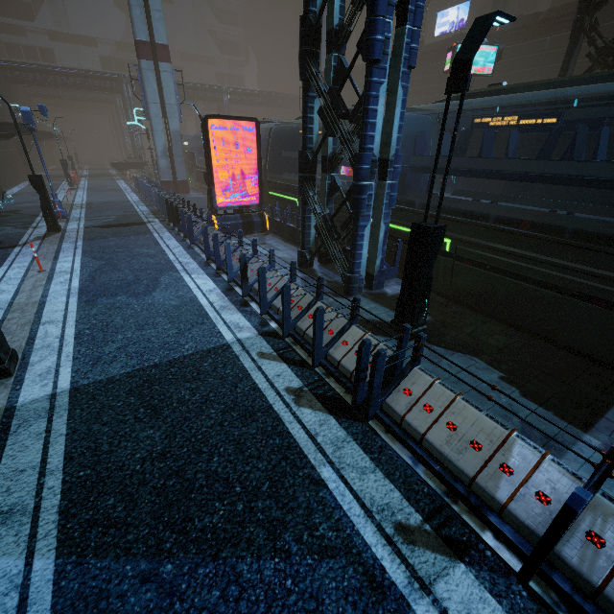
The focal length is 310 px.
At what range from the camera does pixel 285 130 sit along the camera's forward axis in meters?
16.2

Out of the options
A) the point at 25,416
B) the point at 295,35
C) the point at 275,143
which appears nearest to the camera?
the point at 25,416

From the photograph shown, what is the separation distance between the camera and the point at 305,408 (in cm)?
498

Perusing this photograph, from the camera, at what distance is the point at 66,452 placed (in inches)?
165

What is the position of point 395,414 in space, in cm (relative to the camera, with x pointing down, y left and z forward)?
(160, -131, 455)

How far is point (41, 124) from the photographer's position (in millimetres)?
59219

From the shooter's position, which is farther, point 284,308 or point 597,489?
point 284,308

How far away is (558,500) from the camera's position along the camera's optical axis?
3176mm

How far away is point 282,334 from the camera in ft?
22.2

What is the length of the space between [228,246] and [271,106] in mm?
55030

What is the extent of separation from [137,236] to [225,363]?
11156 millimetres

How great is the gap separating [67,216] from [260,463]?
1975 cm

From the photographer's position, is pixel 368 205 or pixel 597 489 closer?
pixel 597 489

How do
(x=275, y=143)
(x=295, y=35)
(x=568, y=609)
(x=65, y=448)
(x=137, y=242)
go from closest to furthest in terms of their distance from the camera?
(x=568, y=609)
(x=65, y=448)
(x=137, y=242)
(x=275, y=143)
(x=295, y=35)

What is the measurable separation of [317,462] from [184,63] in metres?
99.1

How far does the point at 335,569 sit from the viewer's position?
3.08 meters

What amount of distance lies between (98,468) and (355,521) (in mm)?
3313

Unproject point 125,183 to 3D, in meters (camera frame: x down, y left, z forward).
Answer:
(-13.38, 19.73, 33.31)

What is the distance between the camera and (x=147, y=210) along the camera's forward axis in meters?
19.8

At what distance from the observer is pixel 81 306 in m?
7.95

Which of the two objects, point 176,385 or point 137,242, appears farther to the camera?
point 137,242

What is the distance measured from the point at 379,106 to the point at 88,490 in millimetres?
8440

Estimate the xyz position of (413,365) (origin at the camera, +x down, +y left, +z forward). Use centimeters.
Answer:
(90, -164, 475)
